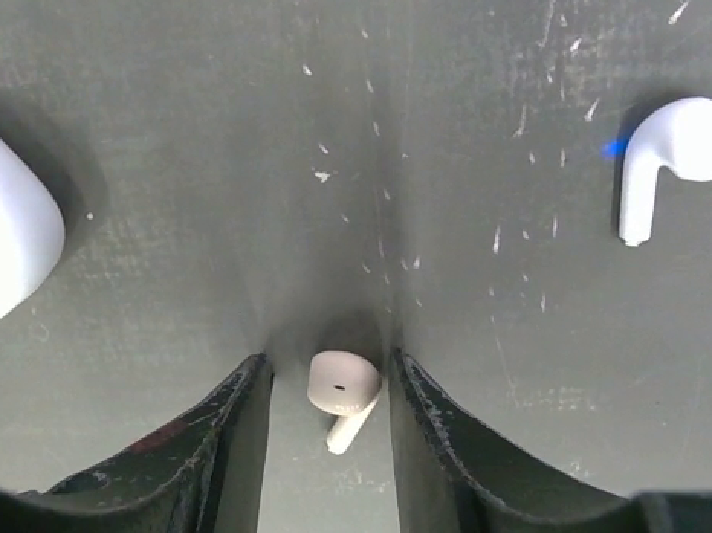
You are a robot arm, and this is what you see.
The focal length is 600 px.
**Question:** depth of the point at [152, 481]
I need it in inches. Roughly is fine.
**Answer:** Roughly 3 inches from the viewpoint.

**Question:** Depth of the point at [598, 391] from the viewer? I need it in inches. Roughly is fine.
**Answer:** Roughly 6 inches.

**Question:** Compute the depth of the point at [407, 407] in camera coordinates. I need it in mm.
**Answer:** That's 112 millimeters.

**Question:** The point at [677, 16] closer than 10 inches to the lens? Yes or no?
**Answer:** yes

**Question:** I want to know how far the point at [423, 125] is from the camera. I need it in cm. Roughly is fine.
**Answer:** That's 13 centimeters.

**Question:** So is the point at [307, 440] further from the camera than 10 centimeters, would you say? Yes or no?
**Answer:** yes

